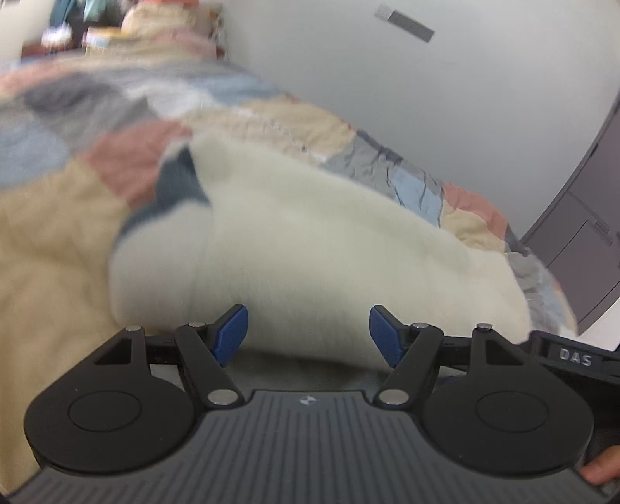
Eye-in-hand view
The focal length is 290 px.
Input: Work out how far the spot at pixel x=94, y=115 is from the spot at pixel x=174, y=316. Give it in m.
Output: about 0.355m
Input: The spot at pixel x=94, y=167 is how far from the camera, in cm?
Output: about 23.3cm
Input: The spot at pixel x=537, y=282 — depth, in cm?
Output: about 58.4cm
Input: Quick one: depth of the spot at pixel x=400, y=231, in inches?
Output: about 10.8in
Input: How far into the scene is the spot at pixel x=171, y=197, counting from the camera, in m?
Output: about 0.190m
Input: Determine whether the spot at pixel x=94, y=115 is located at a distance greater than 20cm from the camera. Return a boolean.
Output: true
